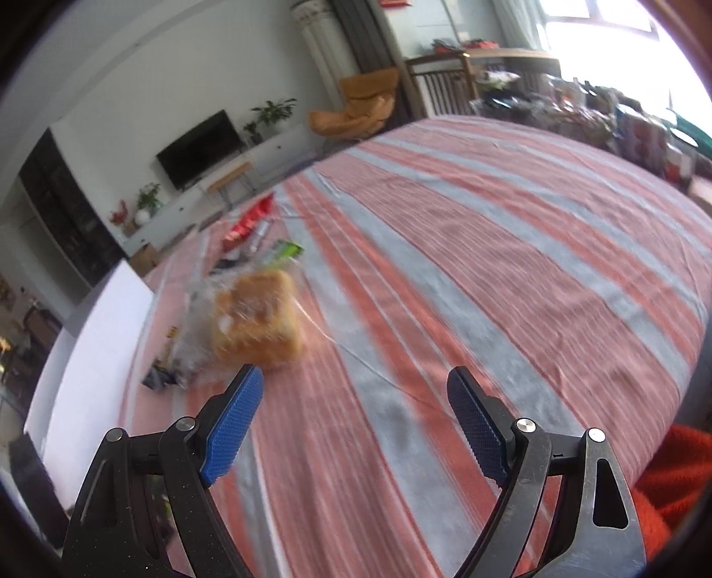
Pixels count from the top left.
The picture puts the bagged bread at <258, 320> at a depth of 19.3 centimetres.
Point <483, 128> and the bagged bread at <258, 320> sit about 56.2 centimetres from each other.
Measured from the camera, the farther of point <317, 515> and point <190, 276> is point <190, 276>.
